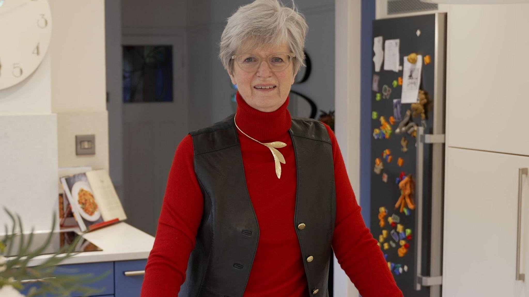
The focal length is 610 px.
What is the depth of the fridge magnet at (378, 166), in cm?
353.7
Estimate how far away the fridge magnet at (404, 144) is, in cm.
327.7
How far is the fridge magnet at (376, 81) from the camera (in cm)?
354.9
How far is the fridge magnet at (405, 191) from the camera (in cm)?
321.7
